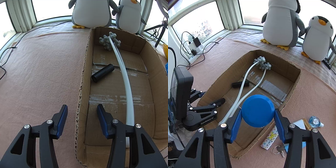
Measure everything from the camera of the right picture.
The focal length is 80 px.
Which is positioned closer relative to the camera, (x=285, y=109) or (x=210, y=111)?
(x=210, y=111)

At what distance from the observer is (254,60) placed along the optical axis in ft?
0.81

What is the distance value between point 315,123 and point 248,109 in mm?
188

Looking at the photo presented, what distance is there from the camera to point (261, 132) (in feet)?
0.50

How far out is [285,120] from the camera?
81 millimetres

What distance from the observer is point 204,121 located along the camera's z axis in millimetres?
128

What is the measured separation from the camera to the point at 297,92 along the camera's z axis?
8.37 inches

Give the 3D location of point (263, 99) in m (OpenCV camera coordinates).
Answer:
(0.017, 0.023, 0.110)

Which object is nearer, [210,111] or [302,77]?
[210,111]

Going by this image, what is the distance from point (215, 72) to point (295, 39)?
1.223ft

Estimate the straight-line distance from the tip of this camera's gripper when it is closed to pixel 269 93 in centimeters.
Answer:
10.3

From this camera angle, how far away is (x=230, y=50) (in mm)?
374

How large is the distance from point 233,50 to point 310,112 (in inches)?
16.06

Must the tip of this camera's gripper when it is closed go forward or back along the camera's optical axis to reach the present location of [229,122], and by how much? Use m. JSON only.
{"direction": "back", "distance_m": 0.045}

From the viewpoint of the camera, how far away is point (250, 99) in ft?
0.37

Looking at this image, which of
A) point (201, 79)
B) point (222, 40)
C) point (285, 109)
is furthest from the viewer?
point (222, 40)

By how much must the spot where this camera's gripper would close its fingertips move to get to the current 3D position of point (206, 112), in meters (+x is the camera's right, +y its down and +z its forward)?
(-0.109, 0.013, 0.018)

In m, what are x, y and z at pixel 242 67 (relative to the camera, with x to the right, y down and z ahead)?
(-0.031, -0.052, 0.252)

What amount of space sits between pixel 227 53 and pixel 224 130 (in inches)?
14.53

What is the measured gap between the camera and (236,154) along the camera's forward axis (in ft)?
0.38

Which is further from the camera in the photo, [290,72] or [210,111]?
[290,72]

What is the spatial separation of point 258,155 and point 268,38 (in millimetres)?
442

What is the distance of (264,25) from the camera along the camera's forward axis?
0.989 feet

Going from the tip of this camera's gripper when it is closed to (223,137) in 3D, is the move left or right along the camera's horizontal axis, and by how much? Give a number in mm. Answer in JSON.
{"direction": "left", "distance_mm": 37}

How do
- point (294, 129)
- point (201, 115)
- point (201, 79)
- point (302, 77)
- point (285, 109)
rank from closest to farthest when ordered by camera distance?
point (294, 129)
point (201, 115)
point (285, 109)
point (302, 77)
point (201, 79)

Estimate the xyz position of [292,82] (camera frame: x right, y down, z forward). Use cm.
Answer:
(12.5, -0.7, 22.4)

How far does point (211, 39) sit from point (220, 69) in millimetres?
364
